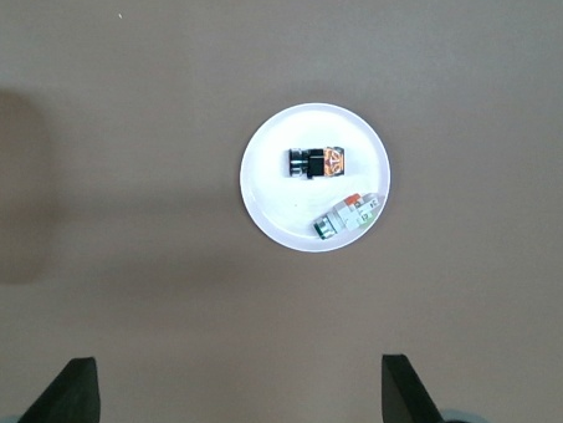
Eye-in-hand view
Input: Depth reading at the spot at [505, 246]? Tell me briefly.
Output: Close to 62.3 cm.
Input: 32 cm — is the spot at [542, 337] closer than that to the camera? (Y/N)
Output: N.
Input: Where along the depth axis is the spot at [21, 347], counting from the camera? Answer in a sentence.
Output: The depth is 65.9 cm.
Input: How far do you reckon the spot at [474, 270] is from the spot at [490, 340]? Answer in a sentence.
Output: I get 9.9 cm.
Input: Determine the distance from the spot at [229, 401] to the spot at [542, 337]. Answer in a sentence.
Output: That's roughly 42.7 cm.
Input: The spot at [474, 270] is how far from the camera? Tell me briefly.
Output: About 62.9 cm.
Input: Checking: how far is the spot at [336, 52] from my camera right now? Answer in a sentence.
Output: I'd estimate 58.1 cm.
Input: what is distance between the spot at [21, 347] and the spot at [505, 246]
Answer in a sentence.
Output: That's roughly 66.1 cm.
